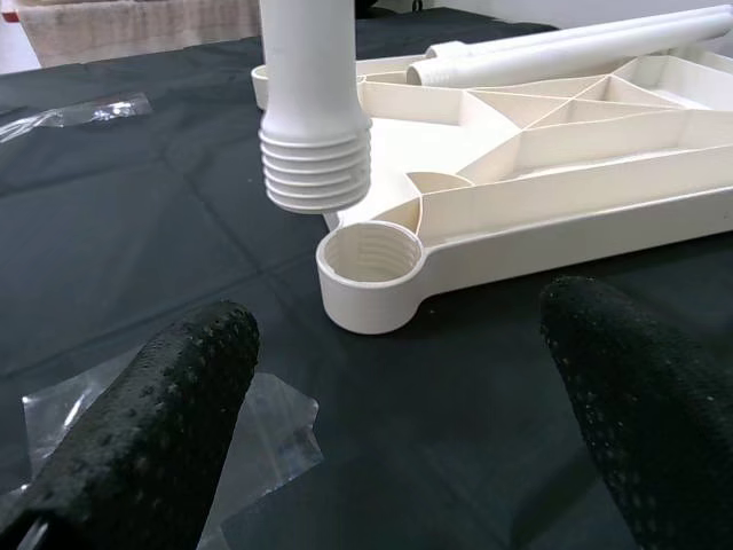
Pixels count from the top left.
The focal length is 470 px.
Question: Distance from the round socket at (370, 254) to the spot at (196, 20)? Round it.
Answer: 1.13 meters

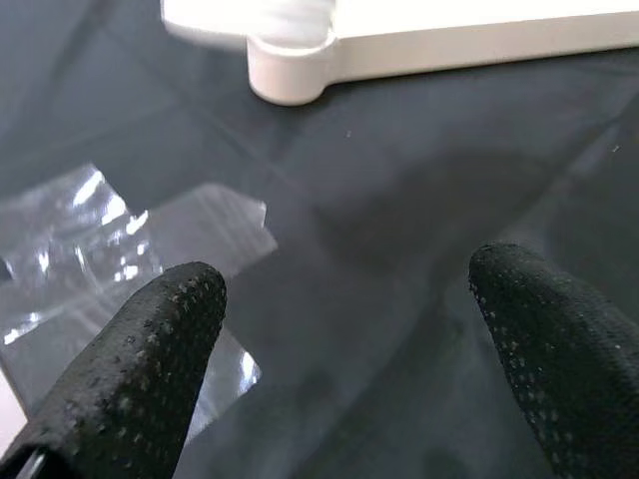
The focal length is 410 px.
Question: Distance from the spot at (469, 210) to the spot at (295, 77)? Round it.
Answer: 0.13 meters

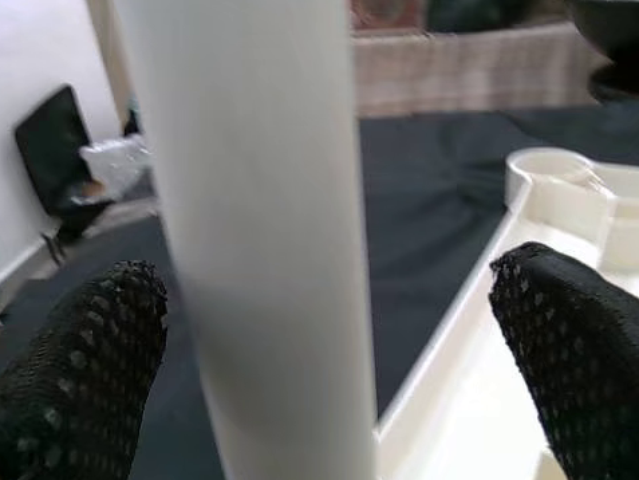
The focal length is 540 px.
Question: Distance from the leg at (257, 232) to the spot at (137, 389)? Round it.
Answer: 0.03 meters

